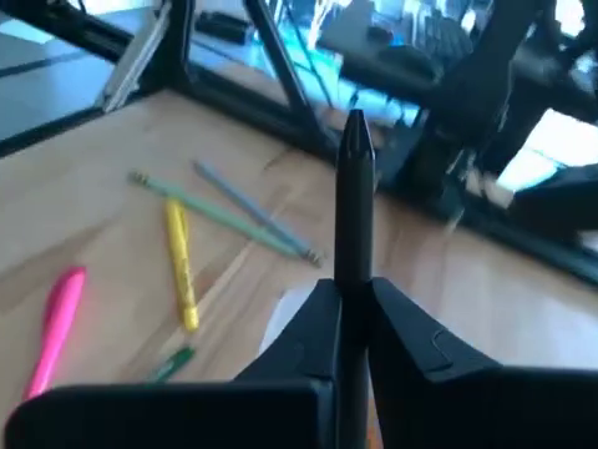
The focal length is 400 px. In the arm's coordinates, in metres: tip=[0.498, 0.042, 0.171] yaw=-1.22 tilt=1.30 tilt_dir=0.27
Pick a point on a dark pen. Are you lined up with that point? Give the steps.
Dark pen: at (353, 200)
Going straight down, the gripper lands at: (349, 294)
Error right in the image ≈ -0.008 m
Error up in the image ≈ 0.004 m
Image right, in the arm's axes = (cos(yaw), sin(yaw)) = (cos(-1.22), sin(-1.22)) = (0.344, -0.939)
Image up, in the arm's axes = (-sin(yaw), cos(yaw)) = (0.939, 0.344)
Move = error right × image right + error up × image up = -0.008 × (0.344, -0.939) + 0.004 × (0.939, 0.344) = (0.001, 0.009) m
New position = tip + move = (0.498, 0.042) + (0.001, 0.009) = (0.499, 0.051) m
Length of the move = √(0.001² + 0.009²) = 0.009 m
Lined up (within 0.02 m)? 0.009 < 0.02, so yes
